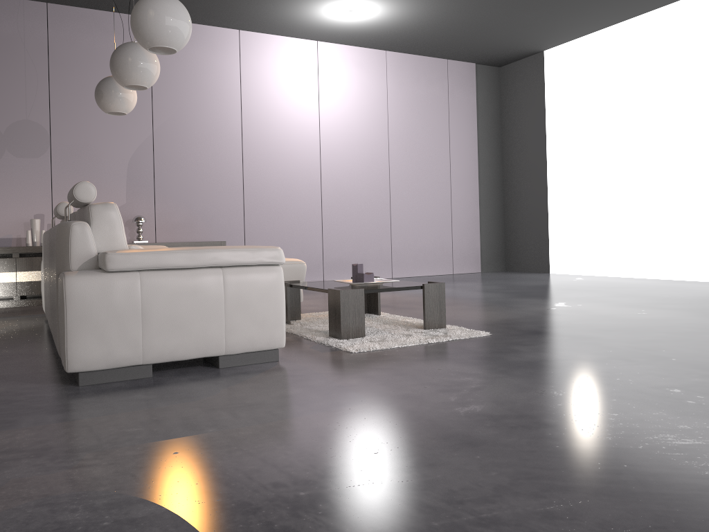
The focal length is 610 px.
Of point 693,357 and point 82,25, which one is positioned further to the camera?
point 82,25

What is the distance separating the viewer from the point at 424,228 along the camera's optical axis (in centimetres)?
833

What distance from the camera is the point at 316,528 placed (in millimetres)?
1199

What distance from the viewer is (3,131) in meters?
5.98

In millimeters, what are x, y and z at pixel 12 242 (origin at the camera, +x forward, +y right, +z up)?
(6003, -3351, -70)

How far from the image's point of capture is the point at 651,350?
287 centimetres

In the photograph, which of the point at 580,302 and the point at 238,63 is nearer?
the point at 580,302

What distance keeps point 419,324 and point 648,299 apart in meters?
2.26

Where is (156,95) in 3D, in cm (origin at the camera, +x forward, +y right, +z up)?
(667, -215, 152)

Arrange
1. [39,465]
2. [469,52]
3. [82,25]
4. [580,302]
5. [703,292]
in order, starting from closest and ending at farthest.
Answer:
[39,465] < [580,302] < [703,292] < [82,25] < [469,52]

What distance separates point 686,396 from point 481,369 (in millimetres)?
767

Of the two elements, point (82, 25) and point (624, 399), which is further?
point (82, 25)

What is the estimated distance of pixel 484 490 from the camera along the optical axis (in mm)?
1356

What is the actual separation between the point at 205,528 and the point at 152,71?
328 cm

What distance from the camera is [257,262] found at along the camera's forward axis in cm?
276

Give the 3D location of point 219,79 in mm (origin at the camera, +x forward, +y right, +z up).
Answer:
(7007, -1547, 1786)

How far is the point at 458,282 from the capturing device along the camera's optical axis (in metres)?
7.18

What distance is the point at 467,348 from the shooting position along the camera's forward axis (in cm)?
304

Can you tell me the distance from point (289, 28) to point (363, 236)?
2.68 m

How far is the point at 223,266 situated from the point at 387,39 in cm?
564

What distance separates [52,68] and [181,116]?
1329 millimetres

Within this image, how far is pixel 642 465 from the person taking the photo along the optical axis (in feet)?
4.84

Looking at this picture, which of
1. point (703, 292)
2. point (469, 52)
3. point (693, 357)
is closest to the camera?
point (693, 357)
